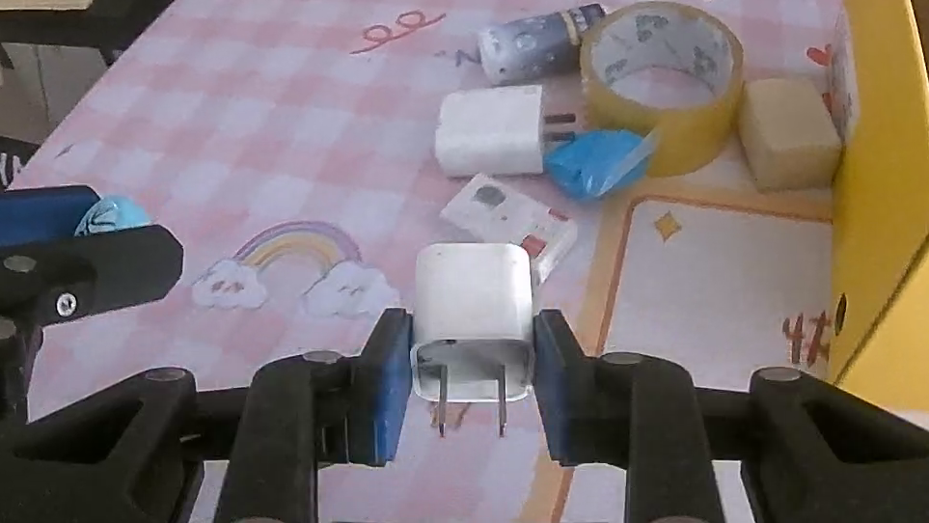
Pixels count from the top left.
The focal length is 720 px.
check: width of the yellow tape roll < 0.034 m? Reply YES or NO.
NO
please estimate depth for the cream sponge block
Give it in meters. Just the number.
0.321
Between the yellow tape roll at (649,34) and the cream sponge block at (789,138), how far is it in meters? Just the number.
0.107
